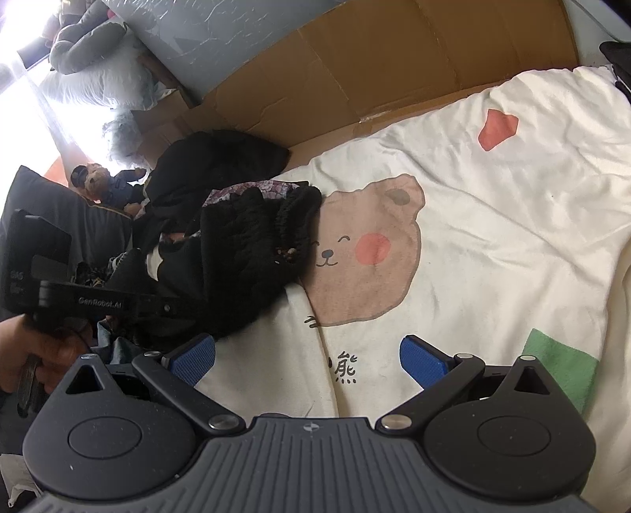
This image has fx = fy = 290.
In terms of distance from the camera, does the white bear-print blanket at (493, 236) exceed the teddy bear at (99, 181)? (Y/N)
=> N
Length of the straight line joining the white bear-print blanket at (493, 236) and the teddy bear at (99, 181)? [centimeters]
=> 88.8cm
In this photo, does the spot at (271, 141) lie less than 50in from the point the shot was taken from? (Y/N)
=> Y
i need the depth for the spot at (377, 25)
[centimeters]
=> 33.7cm
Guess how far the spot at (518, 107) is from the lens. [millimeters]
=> 253mm
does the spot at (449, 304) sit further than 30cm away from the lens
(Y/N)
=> N
